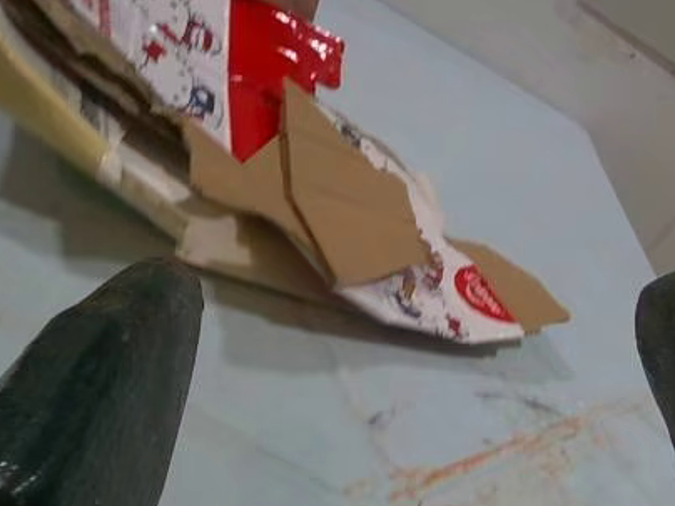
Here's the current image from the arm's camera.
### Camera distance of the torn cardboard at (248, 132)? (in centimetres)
24.5

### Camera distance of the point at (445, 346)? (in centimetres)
24.3

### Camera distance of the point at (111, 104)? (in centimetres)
20.9

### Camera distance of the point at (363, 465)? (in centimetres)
17.5

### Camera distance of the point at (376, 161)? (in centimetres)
28.8

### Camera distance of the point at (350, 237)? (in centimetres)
22.7

